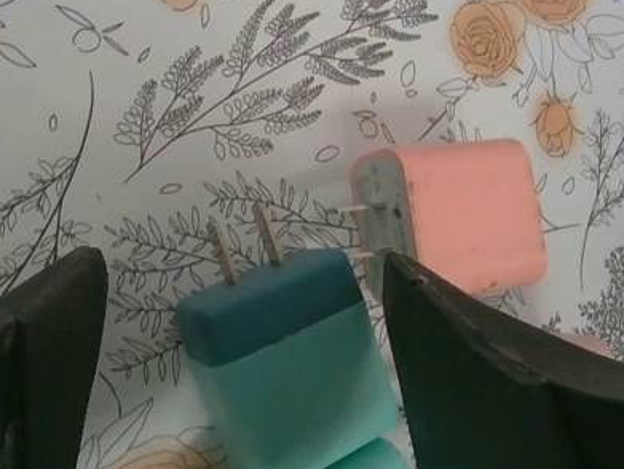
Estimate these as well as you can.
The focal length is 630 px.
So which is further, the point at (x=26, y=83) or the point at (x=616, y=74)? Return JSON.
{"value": "point at (x=616, y=74)"}

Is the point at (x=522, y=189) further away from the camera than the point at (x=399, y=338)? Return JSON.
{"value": true}

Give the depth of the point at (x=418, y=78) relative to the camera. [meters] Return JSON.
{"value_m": 0.198}

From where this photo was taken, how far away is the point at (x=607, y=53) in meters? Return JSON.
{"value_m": 0.236}

